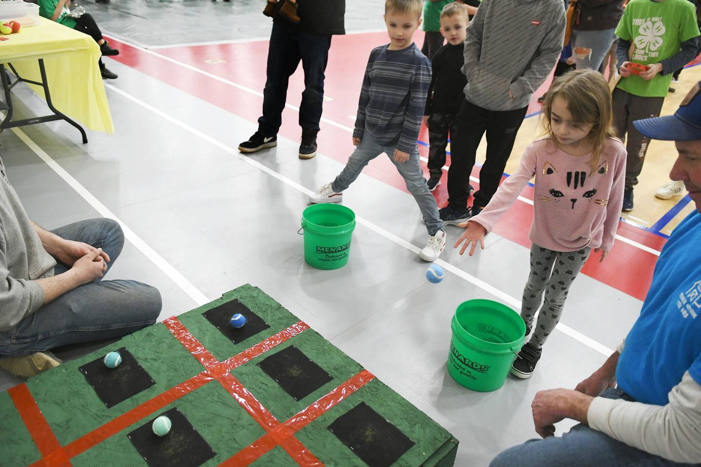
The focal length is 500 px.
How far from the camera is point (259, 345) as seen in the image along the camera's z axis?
92.2 inches

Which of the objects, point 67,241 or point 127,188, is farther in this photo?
point 127,188

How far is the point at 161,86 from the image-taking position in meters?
6.32

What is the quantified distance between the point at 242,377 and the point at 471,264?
187 centimetres

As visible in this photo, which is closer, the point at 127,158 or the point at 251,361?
the point at 251,361

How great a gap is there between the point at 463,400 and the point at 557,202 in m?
1.05

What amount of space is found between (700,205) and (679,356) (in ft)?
1.33

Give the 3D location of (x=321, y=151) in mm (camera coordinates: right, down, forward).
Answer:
(-297, -831, 5004)

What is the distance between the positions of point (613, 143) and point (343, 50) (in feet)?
25.1

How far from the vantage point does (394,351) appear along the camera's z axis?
267 cm

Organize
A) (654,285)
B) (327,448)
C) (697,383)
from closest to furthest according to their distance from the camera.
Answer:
1. (697,383)
2. (654,285)
3. (327,448)

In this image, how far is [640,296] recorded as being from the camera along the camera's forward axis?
10.5 feet

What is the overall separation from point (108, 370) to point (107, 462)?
1.46 feet

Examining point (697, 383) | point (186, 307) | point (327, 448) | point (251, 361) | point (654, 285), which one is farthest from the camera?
point (186, 307)

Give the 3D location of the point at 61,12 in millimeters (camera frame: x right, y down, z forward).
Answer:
(-3535, -2703, 6070)

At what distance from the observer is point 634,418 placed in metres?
1.33

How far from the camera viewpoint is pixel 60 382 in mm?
2090

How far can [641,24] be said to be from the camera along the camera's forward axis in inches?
143

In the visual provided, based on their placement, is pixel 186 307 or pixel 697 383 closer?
pixel 697 383

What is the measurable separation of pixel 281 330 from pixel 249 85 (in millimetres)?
5038

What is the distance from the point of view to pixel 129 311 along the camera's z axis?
244 cm

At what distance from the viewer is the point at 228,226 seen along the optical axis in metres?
3.64

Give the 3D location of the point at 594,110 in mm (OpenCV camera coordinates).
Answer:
(982, -496, 1999)
